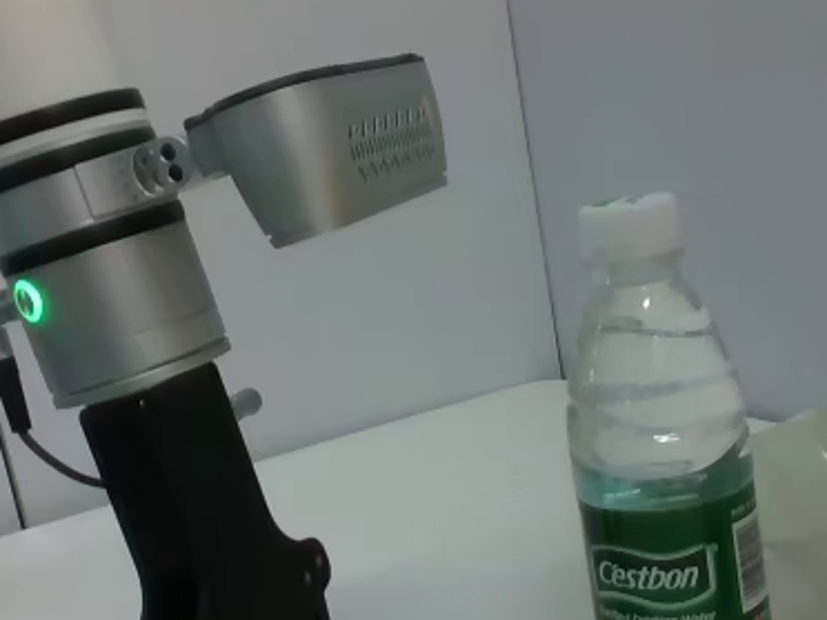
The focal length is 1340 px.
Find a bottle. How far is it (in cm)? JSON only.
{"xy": [663, 476], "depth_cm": 42.7}
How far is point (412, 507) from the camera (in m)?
0.748
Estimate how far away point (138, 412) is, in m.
0.375
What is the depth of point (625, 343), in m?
0.427
